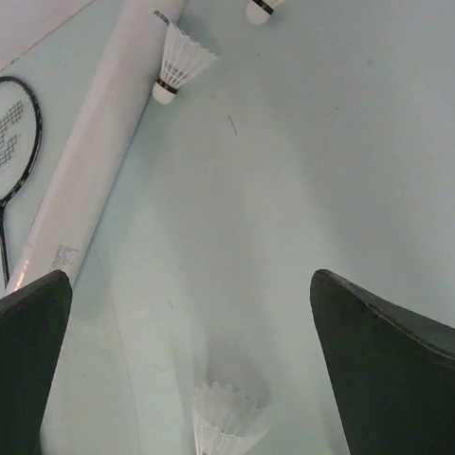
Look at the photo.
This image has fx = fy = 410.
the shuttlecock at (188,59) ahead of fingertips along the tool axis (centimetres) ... 34.5
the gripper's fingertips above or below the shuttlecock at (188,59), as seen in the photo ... below
